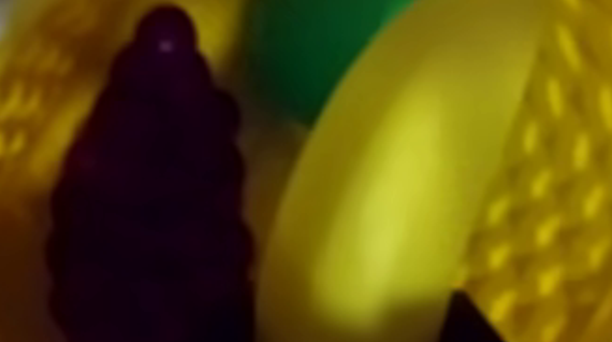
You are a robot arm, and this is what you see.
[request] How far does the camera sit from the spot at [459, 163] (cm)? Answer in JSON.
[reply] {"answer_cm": 10.7}
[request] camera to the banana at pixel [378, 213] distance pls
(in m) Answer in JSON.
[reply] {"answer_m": 0.103}
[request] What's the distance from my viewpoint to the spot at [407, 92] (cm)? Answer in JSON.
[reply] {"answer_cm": 10.5}
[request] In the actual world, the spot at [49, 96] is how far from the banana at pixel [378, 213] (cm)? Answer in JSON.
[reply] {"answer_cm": 13.5}
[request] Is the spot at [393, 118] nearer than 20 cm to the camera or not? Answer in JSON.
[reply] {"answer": true}
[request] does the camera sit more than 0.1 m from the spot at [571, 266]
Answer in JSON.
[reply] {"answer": true}
